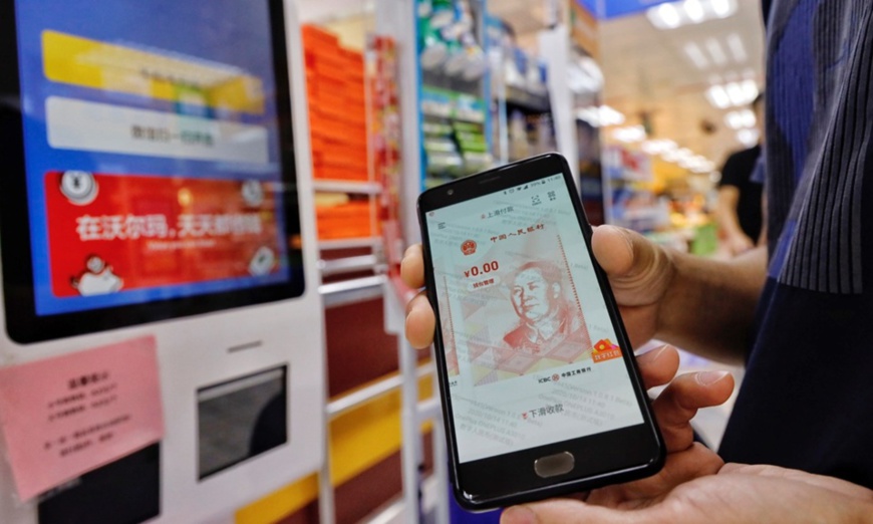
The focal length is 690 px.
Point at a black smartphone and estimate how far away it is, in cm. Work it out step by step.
Position in the image: (530, 340)
Opposite edges: (491, 172), (566, 491)
Apparent size = sqrt((566 - 491)**2 + (491 - 172)**2) = 328 px
Real size ~ 15.0 cm
Distance from the camera = focal length * real size / apparent size = 690 * 15.0 / 328 = 31.6 cm
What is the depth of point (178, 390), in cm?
40.7
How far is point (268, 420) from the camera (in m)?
0.472
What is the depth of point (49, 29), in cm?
36.1
